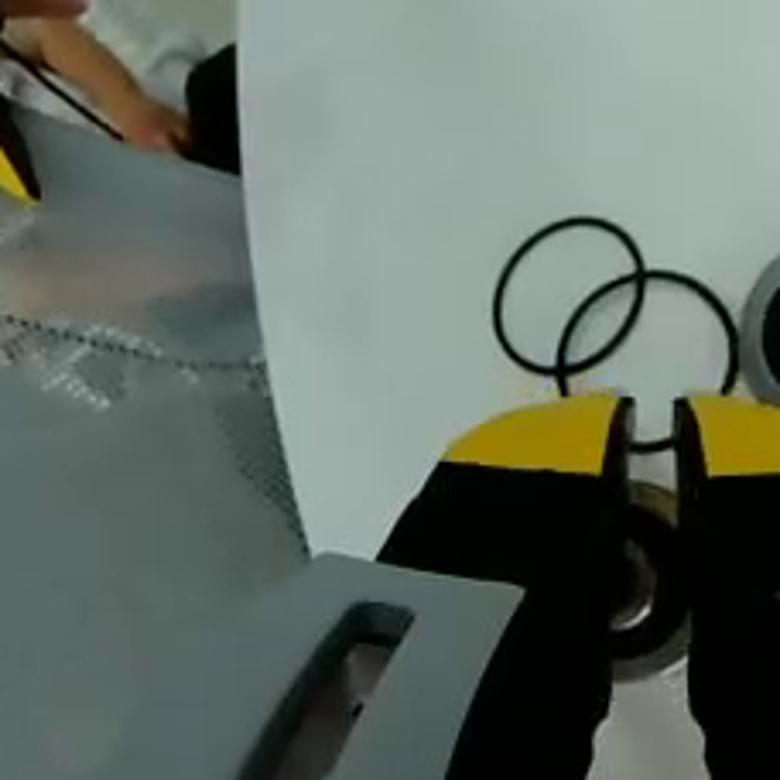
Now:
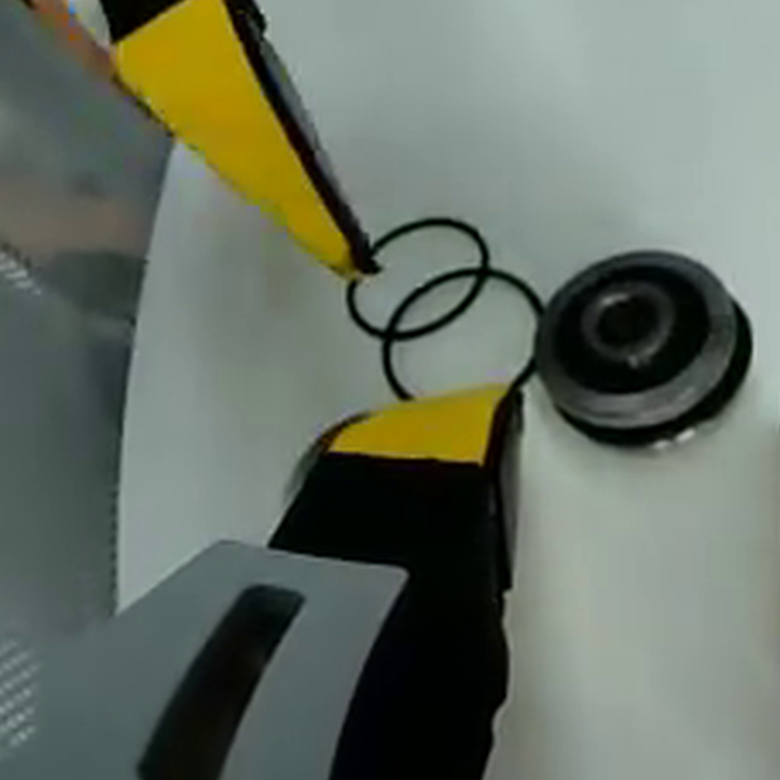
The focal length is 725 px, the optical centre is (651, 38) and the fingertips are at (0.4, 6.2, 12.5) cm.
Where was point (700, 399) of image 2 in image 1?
out of view
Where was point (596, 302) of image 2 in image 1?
out of view
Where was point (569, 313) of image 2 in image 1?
[772, 322]
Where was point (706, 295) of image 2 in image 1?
out of view
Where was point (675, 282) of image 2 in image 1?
out of view
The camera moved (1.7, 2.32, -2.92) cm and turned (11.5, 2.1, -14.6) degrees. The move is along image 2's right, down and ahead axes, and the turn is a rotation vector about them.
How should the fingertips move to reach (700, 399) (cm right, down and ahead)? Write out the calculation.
Match in image 1: out of view, so can't triangulate
Estimated depth ~ 12.1 cm
Right of the camera ~ 0.9 cm
Down from the camera ~ 6.6 cm
Offset = (right, down, depth) - fingertips = (0.9, 6.6, 12.1) - (0.4, 6.2, 12.5) = (0.5, 0.4, -0.4) cm
Between the fingers? yes
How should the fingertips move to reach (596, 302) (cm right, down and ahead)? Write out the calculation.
Match in image 1: out of view, so can't triangulate
Estimated depth ~ 14.0 cm
Right of the camera ~ -1.1 cm
Down from the camera ~ 5.4 cm
Offset = (right, down, depth) - fingertips = (-1.1, 5.4, 14.0) - (0.4, 6.2, 12.5) = (-1.5, -0.8, 1.5) cm
Between the fingers? maybe
